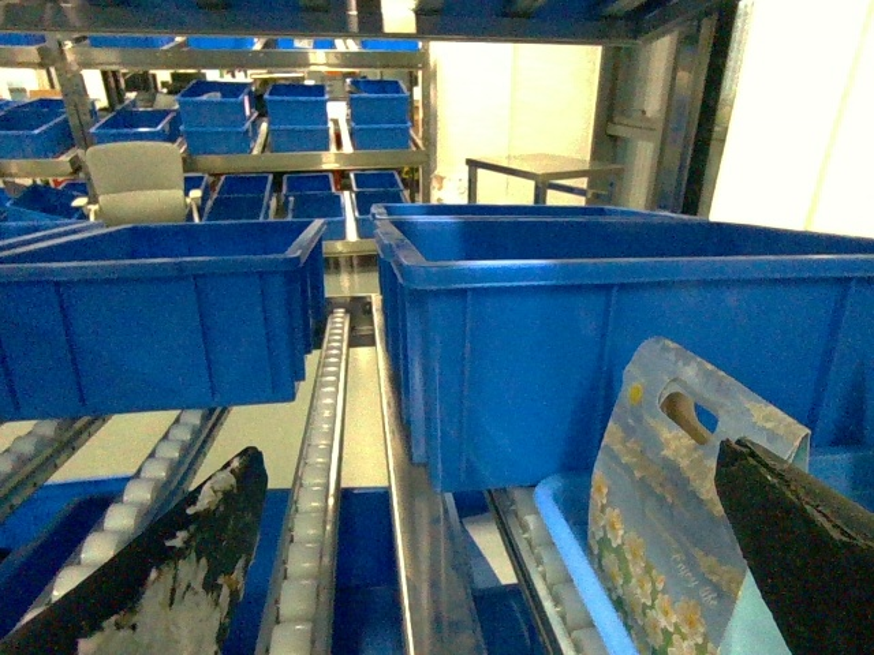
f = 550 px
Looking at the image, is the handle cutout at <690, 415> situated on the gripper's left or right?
Right
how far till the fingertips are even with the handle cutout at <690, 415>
136 mm
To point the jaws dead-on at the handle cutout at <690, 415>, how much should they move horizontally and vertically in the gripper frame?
109 mm right / 100 mm down
